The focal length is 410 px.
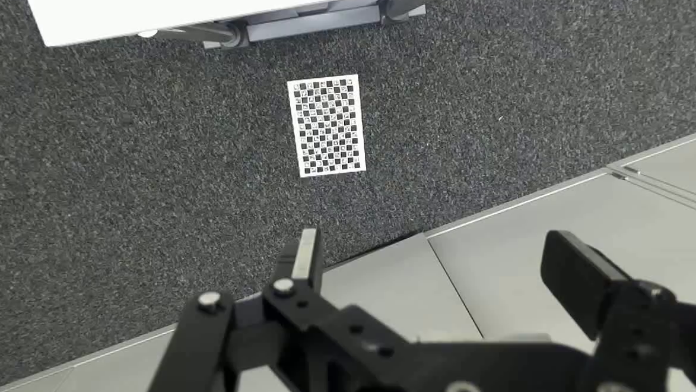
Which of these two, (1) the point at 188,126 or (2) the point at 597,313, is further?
(1) the point at 188,126

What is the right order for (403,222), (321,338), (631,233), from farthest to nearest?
(403,222) → (631,233) → (321,338)

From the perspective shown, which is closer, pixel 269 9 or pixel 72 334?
pixel 269 9

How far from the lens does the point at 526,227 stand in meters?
1.185

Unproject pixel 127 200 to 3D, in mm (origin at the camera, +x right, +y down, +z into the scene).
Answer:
(-697, 14, 1293)

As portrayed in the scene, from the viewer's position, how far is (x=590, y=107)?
1268mm

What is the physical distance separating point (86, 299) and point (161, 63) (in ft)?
2.778

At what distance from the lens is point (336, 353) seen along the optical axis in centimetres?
8.8

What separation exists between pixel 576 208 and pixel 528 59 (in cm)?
46.3

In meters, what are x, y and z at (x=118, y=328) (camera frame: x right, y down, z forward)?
(-0.808, 0.466, 1.442)

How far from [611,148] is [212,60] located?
127.7cm

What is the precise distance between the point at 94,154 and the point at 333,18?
2.705ft

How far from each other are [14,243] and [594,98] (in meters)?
1.897

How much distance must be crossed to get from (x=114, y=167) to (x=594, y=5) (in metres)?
1.509

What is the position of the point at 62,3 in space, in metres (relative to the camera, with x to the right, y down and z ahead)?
(-0.308, -0.207, 0.439)

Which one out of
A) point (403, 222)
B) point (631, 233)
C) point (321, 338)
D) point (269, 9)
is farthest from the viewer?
point (403, 222)

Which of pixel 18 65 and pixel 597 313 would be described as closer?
pixel 597 313

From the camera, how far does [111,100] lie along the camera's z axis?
46.88 inches

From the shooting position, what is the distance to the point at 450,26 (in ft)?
3.845

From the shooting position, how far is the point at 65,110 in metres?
1.192

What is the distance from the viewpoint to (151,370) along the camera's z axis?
1246mm

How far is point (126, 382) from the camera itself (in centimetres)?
123.5

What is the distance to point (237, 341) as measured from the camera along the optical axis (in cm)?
10.5
